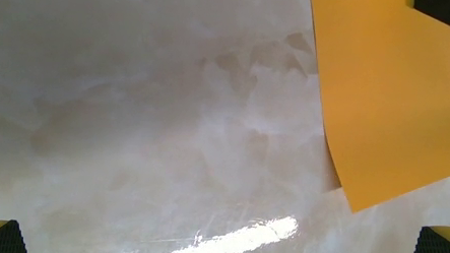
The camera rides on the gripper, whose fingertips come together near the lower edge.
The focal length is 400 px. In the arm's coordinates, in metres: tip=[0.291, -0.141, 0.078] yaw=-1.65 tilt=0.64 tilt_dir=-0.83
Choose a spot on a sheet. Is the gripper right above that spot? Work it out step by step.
Sheet: pixel (385, 84)
Spot straight below the gripper: (140, 186)
Gap right in the picture ≈ 0.128 m
Gap up in the picture ≈ 0.041 m
Picture right, in the arm's axes = (cos(yaw), sin(yaw)) = (cos(-1.65), sin(-1.65)) = (-0.079, -0.997)
Picture up, in the arm's axes = (-sin(yaw), cos(yaw)) = (0.997, -0.079)
Move = gap right * picture right + gap up * picture up = 0.128 * (-0.079, -0.997) + 0.041 * (0.997, -0.079) = (0.031, -0.131) m
Target = tip + move = (0.291, -0.141) + (0.031, -0.131) = (0.322, -0.272) m
Distance to move = sqrt(0.031^2 + (-0.131)^2) = 0.135 m
Lined up (within 0.02 m)? 0.135 >= 0.02, so no
